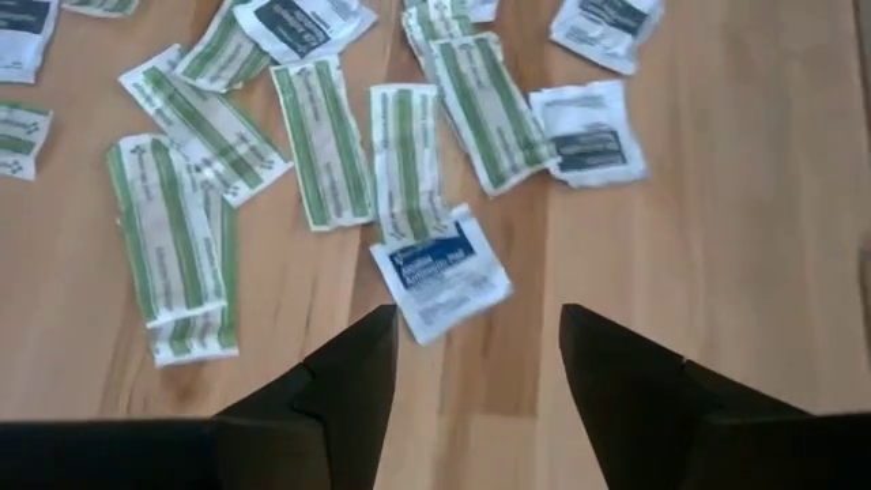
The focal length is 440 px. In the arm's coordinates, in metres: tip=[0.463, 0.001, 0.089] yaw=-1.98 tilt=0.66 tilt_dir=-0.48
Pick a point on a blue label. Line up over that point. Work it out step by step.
Blue label: at (422, 260)
Going straight down, the gripper lands at: (456, 345)
Error right in the image ≈ -0.015 m
Error up in the image ≈ 0.038 m
Image right, in the arm's axes = (cos(yaw), sin(yaw)) = (cos(-1.98), sin(-1.98)) = (-0.398, -0.917)
Image up, in the arm's axes = (-sin(yaw), cos(yaw)) = (0.917, -0.398)
Move = error right × image right + error up × image up = -0.015 × (-0.398, -0.917) + 0.038 × (0.917, -0.398) = (0.041, -0.001) m
New position = tip + move = (0.463, 0.001) + (0.041, -0.001) = (0.504, 0.000) m
Distance to move = √(0.041² + (-0.001)²) = 0.041 m
Lined up before moving (within 0.02 m)? 0.041 ≥ 0.02, so no
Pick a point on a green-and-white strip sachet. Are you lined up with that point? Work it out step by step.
Green-and-white strip sachet: at (334, 174)
Going straight down, the gripper lands at: (456, 345)
Error right in the image ≈ -0.058 m
Error up in the image ≈ 0.077 m
Image right, in the arm's axes = (cos(yaw), sin(yaw)) = (cos(-1.98), sin(-1.98)) = (-0.398, -0.917)
Image up, in the arm's axes = (-sin(yaw), cos(yaw)) = (0.917, -0.398)
Move = error right × image right + error up × image up = -0.058 × (-0.398, -0.917) + 0.077 × (0.917, -0.398) = (0.094, 0.023) m
New position = tip + move = (0.463, 0.001) + (0.094, 0.023) = (0.557, 0.024) m
Distance to move = √(0.094² + 0.023²) = 0.097 m
Lined up (within 0.02 m)? 0.097 ≥ 0.02, so no
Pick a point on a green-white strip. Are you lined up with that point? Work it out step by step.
Green-white strip: at (165, 222)
Going straight down, the gripper lands at: (456, 345)
Error right in the image ≈ -0.131 m
Error up in the image ≈ 0.051 m
Image right, in the arm's axes = (cos(yaw), sin(yaw)) = (cos(-1.98), sin(-1.98)) = (-0.398, -0.917)
Image up, in the arm's axes = (-sin(yaw), cos(yaw)) = (0.917, -0.398)
Move = error right × image right + error up × image up = -0.131 × (-0.398, -0.917) + 0.051 × (0.917, -0.398) = (0.099, 0.100) m
New position = tip + move = (0.463, 0.001) + (0.099, 0.100) = (0.562, 0.101) m
Distance to move = √(0.099² + 0.100²) = 0.141 m
Lined up (within 0.02 m)? 0.141 ≥ 0.02, so no
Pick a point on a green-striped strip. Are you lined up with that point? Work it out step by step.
Green-striped strip: at (340, 123)
Going straight down, the gripper lands at: (456, 345)
Error right in the image ≈ -0.057 m
Error up in the image ≈ 0.105 m
Image right, in the arm's axes = (cos(yaw), sin(yaw)) = (cos(-1.98), sin(-1.98)) = (-0.398, -0.917)
Image up, in the arm's axes = (-sin(yaw), cos(yaw)) = (0.917, -0.398)
Move = error right × image right + error up × image up = -0.057 × (-0.398, -0.917) + 0.105 × (0.917, -0.398) = (0.119, 0.010) m
New position = tip + move = (0.463, 0.001) + (0.119, 0.010) = (0.582, 0.011) m
Distance to move = √(0.119² + 0.010²) = 0.119 m
Lined up (within 0.02 m)? 0.119 ≥ 0.02, so no
